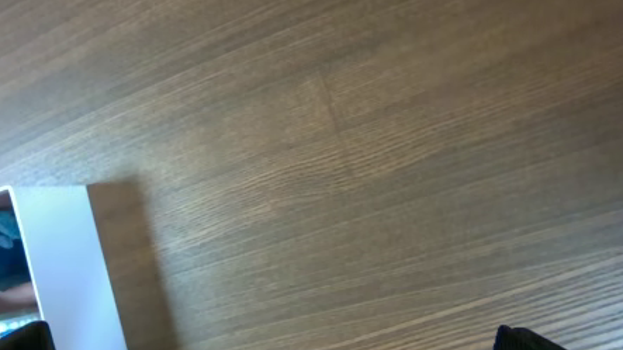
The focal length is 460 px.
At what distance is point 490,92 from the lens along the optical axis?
37.2 cm

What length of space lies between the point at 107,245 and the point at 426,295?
0.290m

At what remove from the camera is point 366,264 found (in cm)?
38.4

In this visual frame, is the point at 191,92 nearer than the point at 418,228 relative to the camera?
No

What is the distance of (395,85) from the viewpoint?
1.257 feet

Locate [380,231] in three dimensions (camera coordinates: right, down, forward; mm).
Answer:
(57, 47, 383)

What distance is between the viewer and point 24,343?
79mm

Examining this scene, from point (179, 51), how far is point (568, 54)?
0.325 metres

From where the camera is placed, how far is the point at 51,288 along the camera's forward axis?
0.332m

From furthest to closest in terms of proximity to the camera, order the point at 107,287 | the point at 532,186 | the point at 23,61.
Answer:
1. the point at 23,61
2. the point at 107,287
3. the point at 532,186

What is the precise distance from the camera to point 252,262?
398 millimetres

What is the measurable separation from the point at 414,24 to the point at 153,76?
235mm

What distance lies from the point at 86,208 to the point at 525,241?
14.96 inches

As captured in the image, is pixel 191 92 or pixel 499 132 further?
pixel 191 92

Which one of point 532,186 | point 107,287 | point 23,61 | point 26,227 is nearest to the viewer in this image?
point 26,227

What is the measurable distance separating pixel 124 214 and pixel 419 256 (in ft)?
0.876

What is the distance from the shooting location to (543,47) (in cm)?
36.7

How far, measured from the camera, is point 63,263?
0.354 metres

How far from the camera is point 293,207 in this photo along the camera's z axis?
1.291ft

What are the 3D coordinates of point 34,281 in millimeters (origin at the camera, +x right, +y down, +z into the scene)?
(-203, 78, 321)

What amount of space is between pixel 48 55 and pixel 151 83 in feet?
0.378

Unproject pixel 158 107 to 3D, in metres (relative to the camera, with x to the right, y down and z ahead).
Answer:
(-0.142, -0.062, 0.414)

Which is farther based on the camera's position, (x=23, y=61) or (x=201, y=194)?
(x=23, y=61)
